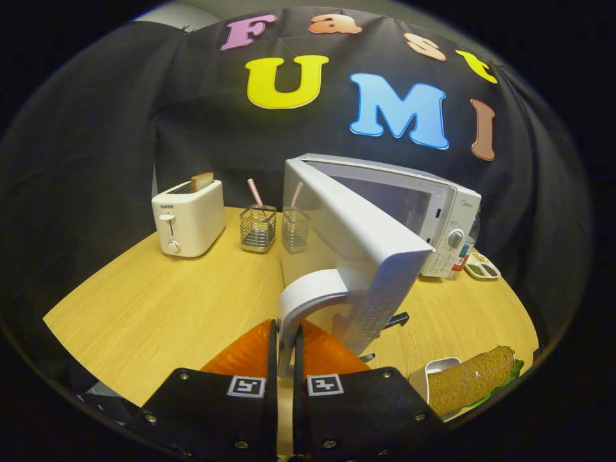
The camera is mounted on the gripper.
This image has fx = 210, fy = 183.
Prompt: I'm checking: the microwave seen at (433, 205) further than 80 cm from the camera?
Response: Nope

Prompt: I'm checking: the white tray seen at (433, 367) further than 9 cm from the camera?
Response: Yep

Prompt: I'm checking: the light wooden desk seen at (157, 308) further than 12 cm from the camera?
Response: Yep

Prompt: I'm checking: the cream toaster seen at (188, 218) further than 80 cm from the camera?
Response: Nope

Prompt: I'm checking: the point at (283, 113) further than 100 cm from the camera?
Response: Nope

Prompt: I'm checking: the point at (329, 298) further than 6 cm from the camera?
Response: Yep

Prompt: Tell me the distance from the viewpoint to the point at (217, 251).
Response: Roughly 49 cm

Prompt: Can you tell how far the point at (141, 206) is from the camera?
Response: Roughly 74 cm

